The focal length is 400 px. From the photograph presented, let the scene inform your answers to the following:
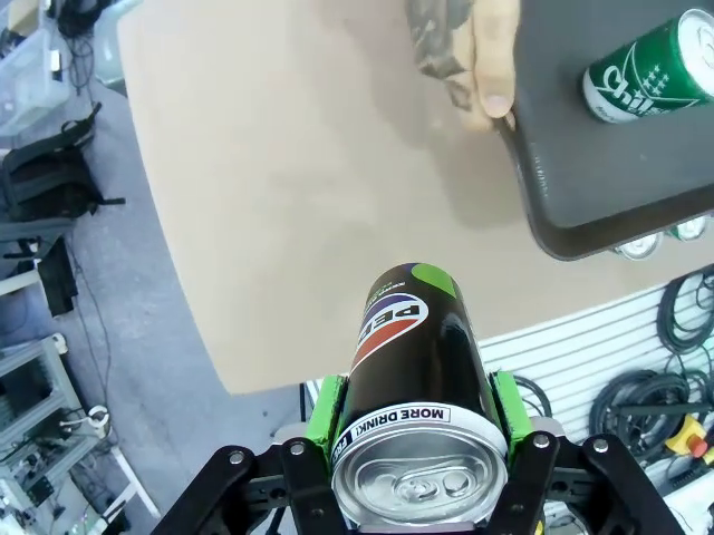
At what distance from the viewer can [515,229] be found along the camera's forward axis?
456 mm

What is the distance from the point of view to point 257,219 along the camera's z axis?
1.589ft

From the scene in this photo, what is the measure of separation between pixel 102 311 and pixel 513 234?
5.770ft

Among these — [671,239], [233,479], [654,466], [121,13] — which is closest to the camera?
[233,479]

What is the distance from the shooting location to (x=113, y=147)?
136.5 cm

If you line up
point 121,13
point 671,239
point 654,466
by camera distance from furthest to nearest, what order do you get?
1. point 121,13
2. point 654,466
3. point 671,239

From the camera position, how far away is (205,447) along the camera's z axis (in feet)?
5.534

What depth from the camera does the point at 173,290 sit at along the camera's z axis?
148.8cm

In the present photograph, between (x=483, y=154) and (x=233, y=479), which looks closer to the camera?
(x=233, y=479)

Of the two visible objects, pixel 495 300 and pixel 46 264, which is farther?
pixel 46 264

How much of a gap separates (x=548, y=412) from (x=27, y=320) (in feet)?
7.751

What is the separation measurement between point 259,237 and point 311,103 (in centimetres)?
17.8

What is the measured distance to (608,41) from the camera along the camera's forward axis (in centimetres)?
28.6

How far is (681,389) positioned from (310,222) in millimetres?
766

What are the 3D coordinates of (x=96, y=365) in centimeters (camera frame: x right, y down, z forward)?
(-129.5, 38.4, 164.2)

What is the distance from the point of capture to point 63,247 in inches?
58.99

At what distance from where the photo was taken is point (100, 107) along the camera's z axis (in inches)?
52.34

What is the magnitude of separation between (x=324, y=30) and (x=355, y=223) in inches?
9.50

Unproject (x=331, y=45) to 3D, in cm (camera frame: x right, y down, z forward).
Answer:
(-3.7, -28.5, 41.8)

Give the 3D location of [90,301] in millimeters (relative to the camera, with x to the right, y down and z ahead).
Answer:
(-1241, 70, 1554)

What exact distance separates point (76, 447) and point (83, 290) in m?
0.840

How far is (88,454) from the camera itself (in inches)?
72.12

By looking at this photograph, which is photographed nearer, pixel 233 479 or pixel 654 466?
pixel 233 479
